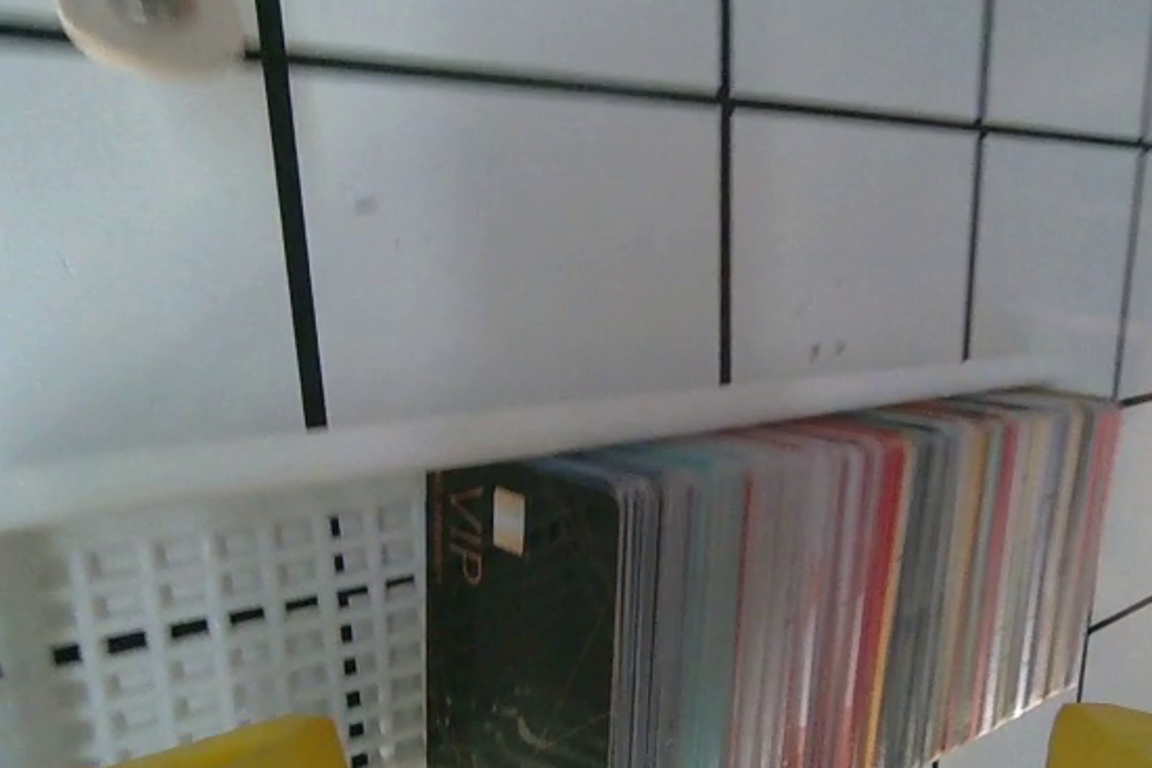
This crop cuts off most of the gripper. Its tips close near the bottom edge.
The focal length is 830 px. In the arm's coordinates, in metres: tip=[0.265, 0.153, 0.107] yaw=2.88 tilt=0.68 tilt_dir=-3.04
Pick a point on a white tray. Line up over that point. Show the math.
White tray: pixel (212, 580)
Going straight down, the gripper lands at: (398, 532)
Offset right in the picture ≈ -0.034 m
Offset up in the picture ≈ -0.001 m
Picture right, in the arm's axes = (cos(yaw), sin(yaw)) = (cos(2.88), sin(2.88)) = (-0.966, 0.259)
Picture up, in the arm's axes = (-sin(yaw), cos(yaw)) = (-0.259, -0.966)
Move = offset right * picture right + offset up * picture up = -0.034 * (-0.966, 0.259) + (-0.001) * (-0.259, -0.966) = (0.033, -0.008) m
New position = tip + move = (0.265, 0.153) + (0.033, -0.008) = (0.298, 0.145) m
Distance to move = sqrt(0.033^2 + (-0.008)^2) = 0.034 m
Lined up before the move (within 0.02 m)? 0.034 >= 0.02, so no
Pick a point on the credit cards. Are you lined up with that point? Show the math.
Credit cards: pixel (776, 647)
Going straight down, the gripper lands at: (398, 532)
Offset right in the picture ≈ 0.053 m
Offset up in the picture ≈ -0.020 m
Picture right, in the arm's axes = (cos(yaw), sin(yaw)) = (cos(2.88), sin(2.88)) = (-0.966, 0.259)
Picture up, in the arm's axes = (-sin(yaw), cos(yaw)) = (-0.259, -0.966)
Move = offset right * picture right + offset up * picture up = 0.053 * (-0.966, 0.259) + (-0.020) * (-0.259, -0.966) = (-0.046, 0.033) m
New position = tip + move = (0.265, 0.153) + (-0.046, 0.033) = (0.219, 0.186) m
Distance to move = sqrt((-0.046)^2 + 0.033^2) = 0.057 m
Lined up (within 0.02 m)? 0.057 >= 0.02, so no
